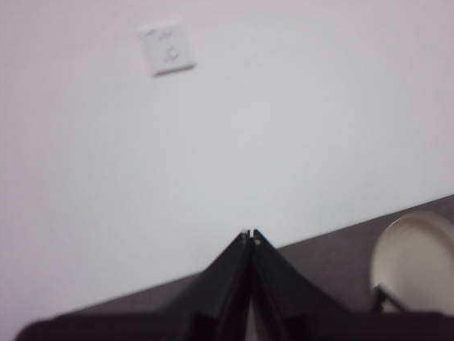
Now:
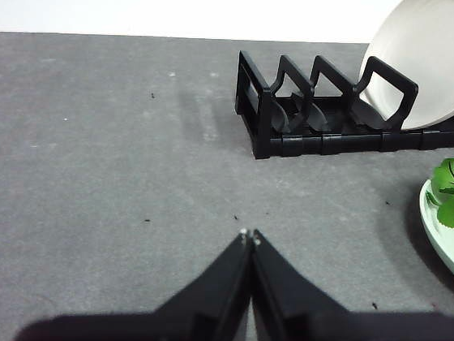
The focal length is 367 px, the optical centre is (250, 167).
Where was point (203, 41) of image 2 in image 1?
hidden
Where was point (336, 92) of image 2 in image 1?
[359, 301]
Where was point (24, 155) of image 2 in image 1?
out of view
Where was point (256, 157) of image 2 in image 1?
out of view
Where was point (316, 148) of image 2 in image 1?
out of view
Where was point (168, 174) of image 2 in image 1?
out of view
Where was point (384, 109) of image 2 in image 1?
hidden
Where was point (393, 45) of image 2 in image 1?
[390, 265]
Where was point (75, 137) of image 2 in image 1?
out of view
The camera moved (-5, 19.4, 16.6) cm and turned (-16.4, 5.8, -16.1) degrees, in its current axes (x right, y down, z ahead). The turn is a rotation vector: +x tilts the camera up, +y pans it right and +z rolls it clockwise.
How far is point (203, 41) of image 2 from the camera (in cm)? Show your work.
Match in image 1: hidden, so can't triangulate
Estimated depth ≈ 71.3 cm
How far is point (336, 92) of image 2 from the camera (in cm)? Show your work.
Match in image 1: (359, 301)
Lens distortion: small
Corrected for the turn = (359, 301) rotated by (16.4, -5.8, 16.1) degrees = (290, 208)
Shift in y = 208 − 92 = 116 px
Pixels from centre = 208 − 167 = 41 px
Depth = (focal length × move down − pixels from centre × move ahead) / shift = (367 × 19.4 − 41 × 16.6) / 116 = (7119.8 − 680.6) / 116 = 6439.2 / 116 = 55.5 cm
